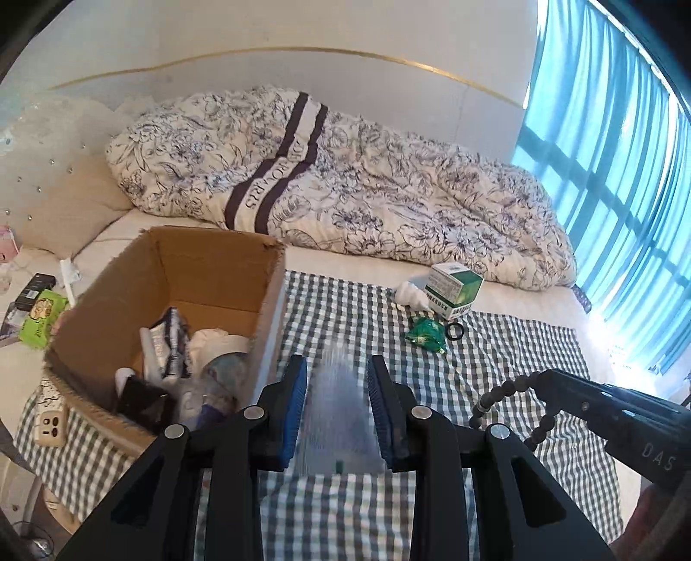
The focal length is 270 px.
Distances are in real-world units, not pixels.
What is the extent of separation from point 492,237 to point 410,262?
24.0 cm

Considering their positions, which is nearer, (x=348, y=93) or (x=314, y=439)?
(x=314, y=439)

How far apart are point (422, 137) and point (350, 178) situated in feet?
1.165

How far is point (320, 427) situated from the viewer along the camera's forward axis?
10.9 centimetres

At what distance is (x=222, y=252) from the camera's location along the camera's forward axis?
0.343 m

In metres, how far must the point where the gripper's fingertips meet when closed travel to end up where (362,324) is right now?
0.312

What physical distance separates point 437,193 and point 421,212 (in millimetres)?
199

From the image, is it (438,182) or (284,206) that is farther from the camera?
(438,182)

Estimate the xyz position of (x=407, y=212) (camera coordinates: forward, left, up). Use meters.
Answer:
(0.613, -0.177, 0.204)

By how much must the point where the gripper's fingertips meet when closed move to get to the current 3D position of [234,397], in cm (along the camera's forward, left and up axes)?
(13.5, 11.2, -7.8)

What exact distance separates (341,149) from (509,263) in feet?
2.168

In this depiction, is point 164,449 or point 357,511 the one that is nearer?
point 164,449

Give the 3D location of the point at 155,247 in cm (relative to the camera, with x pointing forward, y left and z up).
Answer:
(33.3, 27.3, 7.3)

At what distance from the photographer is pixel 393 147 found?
0.780 m

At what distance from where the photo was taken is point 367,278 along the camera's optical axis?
0.541 meters

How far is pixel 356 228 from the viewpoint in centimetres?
57.1

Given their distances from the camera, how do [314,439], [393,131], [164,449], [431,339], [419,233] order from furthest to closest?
[393,131] > [419,233] > [431,339] > [314,439] > [164,449]

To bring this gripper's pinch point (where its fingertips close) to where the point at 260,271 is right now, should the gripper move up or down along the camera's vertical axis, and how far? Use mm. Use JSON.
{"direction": "up", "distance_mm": 69}

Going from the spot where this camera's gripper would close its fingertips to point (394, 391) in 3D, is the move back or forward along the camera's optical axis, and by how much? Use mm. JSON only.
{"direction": "back", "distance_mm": 39}

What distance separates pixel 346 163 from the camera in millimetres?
798

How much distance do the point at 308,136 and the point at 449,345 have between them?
76.5cm

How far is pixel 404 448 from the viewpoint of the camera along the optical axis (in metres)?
0.067

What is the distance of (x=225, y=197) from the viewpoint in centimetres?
57.7

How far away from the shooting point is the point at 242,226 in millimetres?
593

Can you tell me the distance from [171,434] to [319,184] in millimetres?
717

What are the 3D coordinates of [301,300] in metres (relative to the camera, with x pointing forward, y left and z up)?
(0.463, 0.059, -0.007)

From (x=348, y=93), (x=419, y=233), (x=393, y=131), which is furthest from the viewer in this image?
(x=348, y=93)
